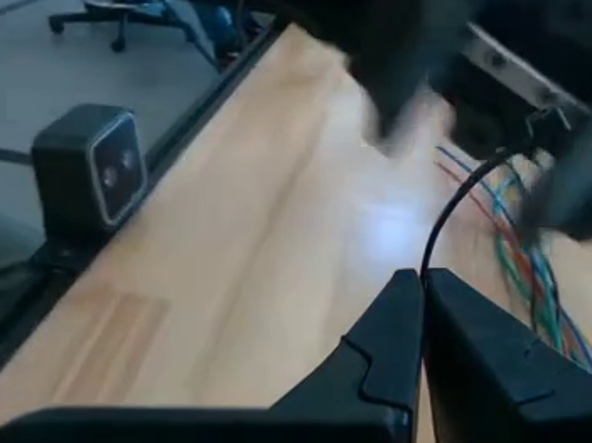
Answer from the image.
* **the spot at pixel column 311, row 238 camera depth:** 28.5 cm
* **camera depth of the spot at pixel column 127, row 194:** 28.0 cm
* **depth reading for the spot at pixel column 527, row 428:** 5.1 cm
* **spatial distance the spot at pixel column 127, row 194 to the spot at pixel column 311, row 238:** 9.2 cm
